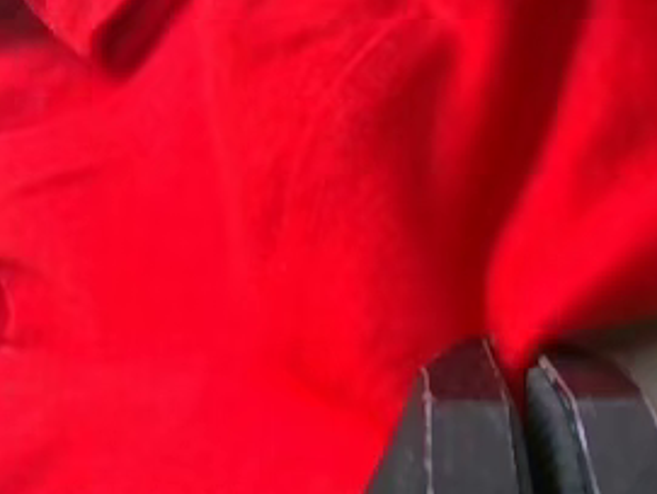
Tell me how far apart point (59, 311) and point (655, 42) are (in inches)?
4.58

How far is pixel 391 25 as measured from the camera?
0.126 m

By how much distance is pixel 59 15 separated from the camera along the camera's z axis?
208 mm

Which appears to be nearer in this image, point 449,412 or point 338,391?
point 449,412

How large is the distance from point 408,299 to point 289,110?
0.110 feet

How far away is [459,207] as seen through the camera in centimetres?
10.8

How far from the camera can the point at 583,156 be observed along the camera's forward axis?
10.6 cm

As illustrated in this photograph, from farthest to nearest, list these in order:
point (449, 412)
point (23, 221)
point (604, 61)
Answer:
point (23, 221), point (604, 61), point (449, 412)

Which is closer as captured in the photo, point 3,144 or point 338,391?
point 338,391

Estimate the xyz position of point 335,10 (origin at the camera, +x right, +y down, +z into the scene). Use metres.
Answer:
(0.001, -0.033, 0.136)

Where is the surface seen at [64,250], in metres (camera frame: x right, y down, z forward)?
(-0.048, 0.001, 0.178)

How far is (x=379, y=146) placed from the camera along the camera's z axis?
0.113 meters

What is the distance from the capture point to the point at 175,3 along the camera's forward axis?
20.2 cm

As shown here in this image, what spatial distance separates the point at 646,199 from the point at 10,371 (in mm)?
126

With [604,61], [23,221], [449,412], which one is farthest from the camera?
[23,221]

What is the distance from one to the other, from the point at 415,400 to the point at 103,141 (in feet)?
0.427

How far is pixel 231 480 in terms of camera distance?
128 millimetres

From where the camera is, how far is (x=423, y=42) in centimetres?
12.1

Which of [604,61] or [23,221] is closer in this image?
[604,61]

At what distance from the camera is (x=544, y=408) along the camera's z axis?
0.078 meters

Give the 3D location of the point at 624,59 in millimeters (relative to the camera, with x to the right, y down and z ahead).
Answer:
(34, -22, 110)

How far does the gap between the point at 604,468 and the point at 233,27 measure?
0.319 feet

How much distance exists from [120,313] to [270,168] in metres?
0.059
